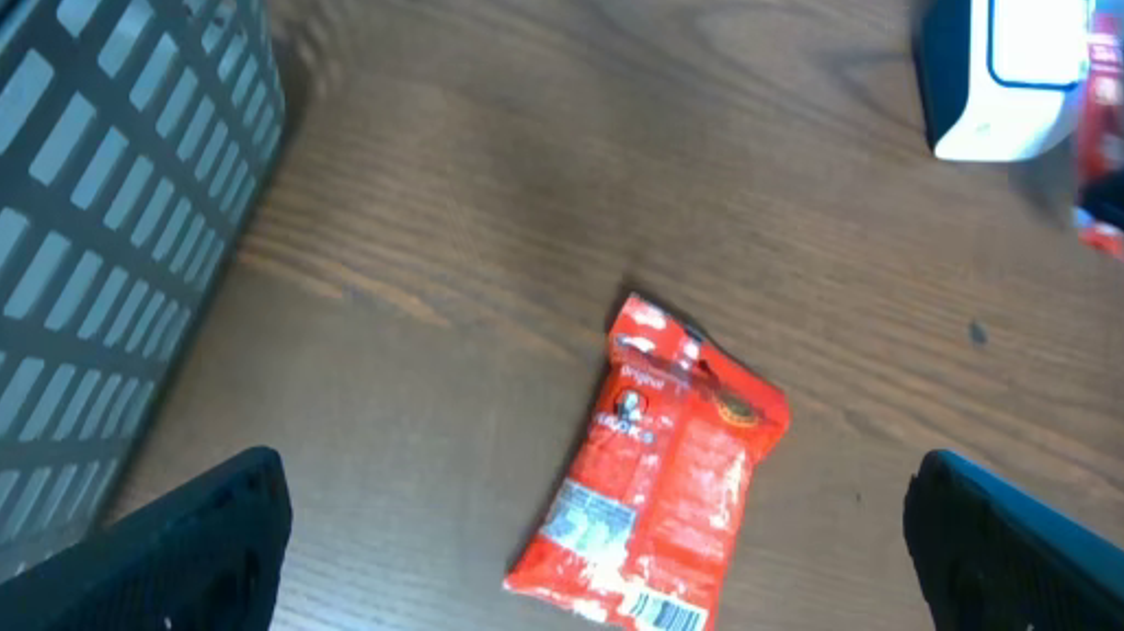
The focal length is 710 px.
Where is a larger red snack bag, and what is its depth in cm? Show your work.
Location: (627, 553)
Opposite edges: (581, 446), (742, 514)
Size in the image = sqrt((742 - 581)**2 + (514 - 446)**2) = 175 px
Real size ~ 9.3 cm
Depth = focal length * real size / size in the image = 710 * 9.3 / 175 = 37.7 cm
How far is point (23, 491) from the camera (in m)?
0.24
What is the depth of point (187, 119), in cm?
26.6
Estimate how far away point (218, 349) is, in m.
0.39
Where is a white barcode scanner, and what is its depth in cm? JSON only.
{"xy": [1004, 31], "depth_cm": 44.5}
